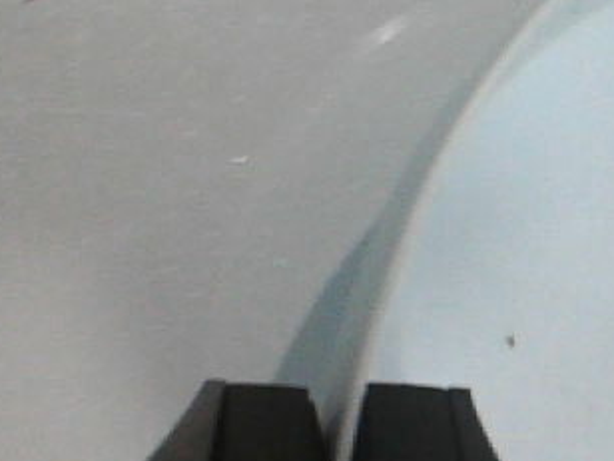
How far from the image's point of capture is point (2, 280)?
0.165 meters

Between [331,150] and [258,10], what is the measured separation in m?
0.027

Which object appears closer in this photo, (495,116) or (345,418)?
(345,418)

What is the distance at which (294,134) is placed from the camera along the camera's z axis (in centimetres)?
17.3

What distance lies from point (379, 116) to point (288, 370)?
4.9cm

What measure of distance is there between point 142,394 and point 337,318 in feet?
0.122

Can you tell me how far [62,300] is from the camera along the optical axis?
167 mm

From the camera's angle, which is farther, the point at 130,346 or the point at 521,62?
the point at 130,346

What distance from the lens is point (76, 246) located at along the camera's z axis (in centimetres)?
16.7

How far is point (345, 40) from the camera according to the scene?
0.174 m

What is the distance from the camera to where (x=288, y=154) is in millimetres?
173

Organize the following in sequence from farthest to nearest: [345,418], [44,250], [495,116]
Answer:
1. [44,250]
2. [495,116]
3. [345,418]

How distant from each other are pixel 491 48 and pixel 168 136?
6.1 cm

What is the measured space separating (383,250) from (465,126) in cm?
3.0

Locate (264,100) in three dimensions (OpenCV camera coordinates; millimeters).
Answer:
(-7, -23, 172)

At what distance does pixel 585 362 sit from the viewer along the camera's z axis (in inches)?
6.16

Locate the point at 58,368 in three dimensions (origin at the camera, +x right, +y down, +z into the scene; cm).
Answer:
(-4.2, 2.3, 16.8)

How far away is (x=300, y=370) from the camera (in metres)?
0.177

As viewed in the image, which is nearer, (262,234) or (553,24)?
(553,24)

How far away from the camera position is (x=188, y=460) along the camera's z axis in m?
0.096

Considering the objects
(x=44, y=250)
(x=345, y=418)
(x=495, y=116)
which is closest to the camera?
(x=345, y=418)

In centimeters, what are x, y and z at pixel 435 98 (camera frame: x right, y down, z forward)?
(2.4, -2.4, 17.8)

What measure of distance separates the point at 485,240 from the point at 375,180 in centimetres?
3.4
